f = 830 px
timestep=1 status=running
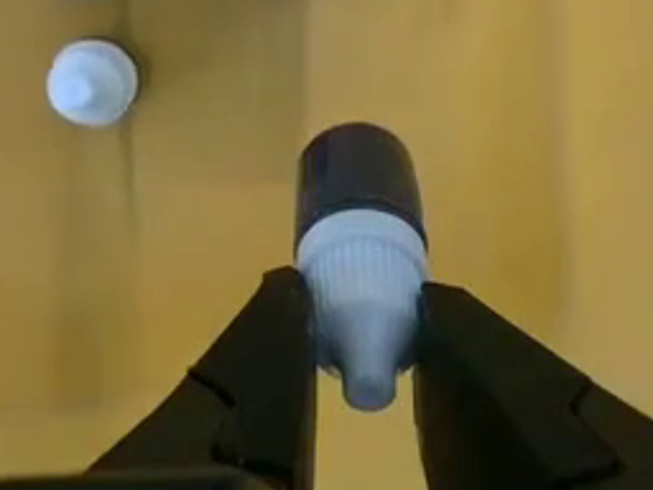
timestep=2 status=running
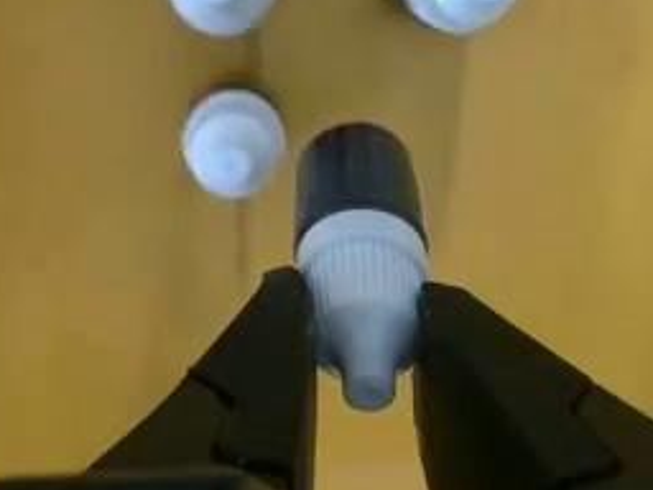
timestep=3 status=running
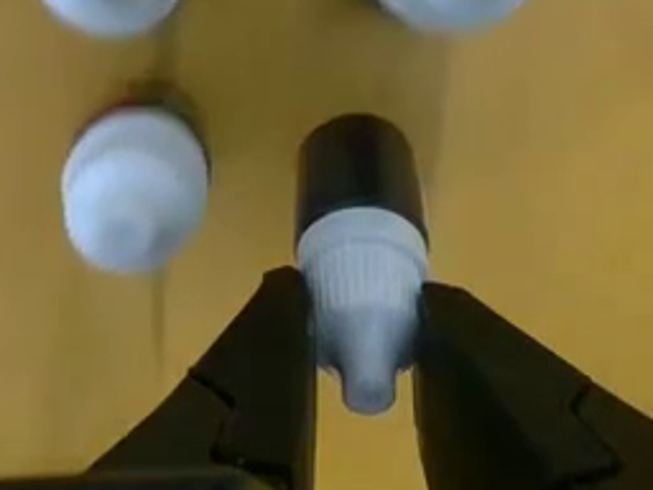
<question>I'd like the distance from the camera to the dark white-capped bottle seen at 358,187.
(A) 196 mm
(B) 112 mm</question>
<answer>B</answer>
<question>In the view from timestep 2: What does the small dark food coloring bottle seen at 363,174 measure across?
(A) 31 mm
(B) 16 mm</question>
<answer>B</answer>
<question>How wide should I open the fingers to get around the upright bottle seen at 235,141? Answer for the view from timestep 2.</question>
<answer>17 mm.</answer>
